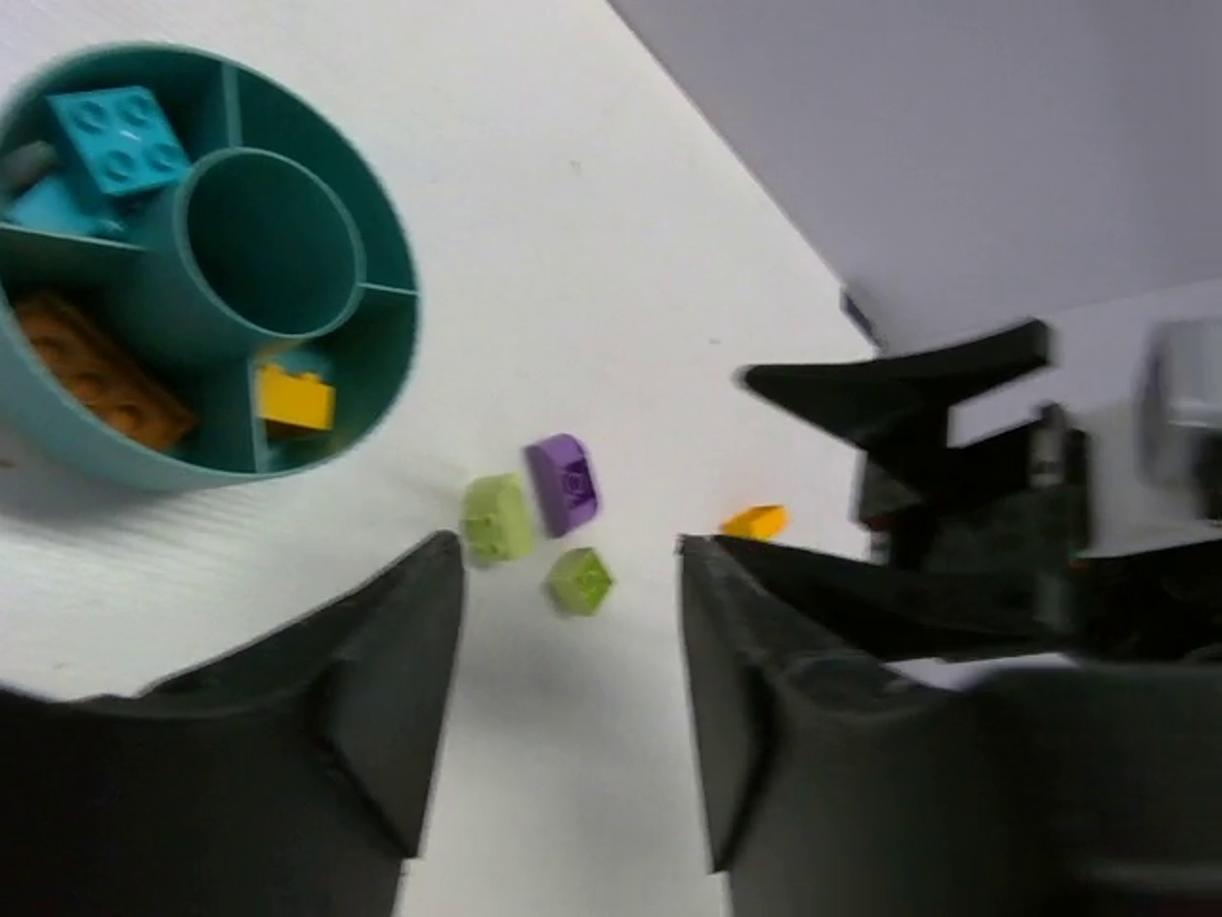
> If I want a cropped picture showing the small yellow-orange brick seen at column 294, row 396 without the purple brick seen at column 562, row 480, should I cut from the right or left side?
right
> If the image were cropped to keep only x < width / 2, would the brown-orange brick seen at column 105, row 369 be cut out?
no
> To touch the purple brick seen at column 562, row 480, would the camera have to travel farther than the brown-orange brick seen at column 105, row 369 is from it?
yes
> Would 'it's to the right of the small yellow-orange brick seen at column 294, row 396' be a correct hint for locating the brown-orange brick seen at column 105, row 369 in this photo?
no
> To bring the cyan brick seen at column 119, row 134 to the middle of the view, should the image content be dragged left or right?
right
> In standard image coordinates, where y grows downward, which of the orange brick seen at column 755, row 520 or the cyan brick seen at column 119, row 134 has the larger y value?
the orange brick
